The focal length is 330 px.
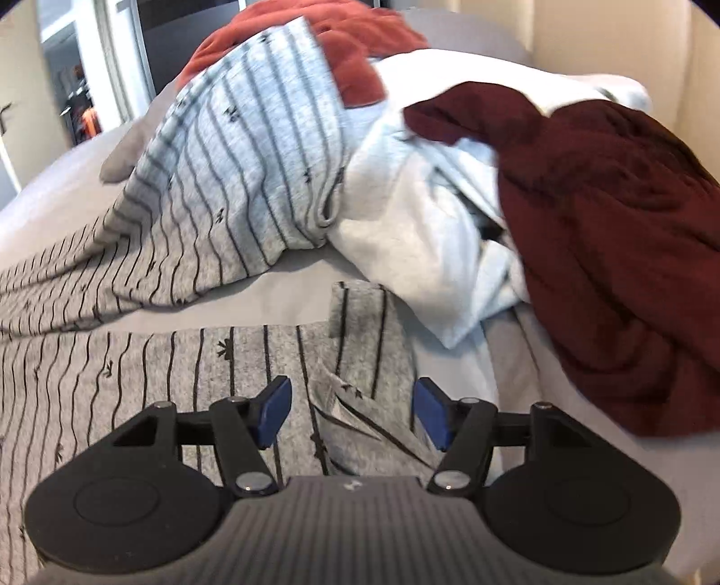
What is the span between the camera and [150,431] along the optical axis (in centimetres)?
7.3

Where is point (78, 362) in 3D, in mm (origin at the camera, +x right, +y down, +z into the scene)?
(-299, 67, 272)

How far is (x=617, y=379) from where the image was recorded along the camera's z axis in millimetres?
147

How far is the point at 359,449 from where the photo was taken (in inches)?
7.48

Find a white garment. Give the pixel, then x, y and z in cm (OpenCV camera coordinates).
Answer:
(419,234), at (4.7, -4.9, 24.8)

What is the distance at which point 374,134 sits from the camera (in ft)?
1.030

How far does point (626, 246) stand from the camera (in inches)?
6.20

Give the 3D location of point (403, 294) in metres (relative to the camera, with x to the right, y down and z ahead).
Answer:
(0.034, -0.004, 0.240)

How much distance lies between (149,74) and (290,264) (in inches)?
101.39

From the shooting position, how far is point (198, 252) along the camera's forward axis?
12.70 inches

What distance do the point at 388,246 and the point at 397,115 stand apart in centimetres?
15.5

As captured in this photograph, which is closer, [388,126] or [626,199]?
[626,199]

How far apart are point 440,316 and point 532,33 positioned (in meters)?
0.803

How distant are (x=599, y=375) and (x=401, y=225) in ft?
0.585

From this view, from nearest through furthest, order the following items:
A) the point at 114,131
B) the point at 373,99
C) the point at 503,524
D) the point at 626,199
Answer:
the point at 503,524 → the point at 626,199 → the point at 373,99 → the point at 114,131

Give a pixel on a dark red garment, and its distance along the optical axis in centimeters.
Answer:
(608, 252), 16.4 centimeters

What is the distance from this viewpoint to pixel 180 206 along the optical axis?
333 millimetres

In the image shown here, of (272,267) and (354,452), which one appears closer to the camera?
(354,452)

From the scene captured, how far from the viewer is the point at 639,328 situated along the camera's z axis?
0.450 feet
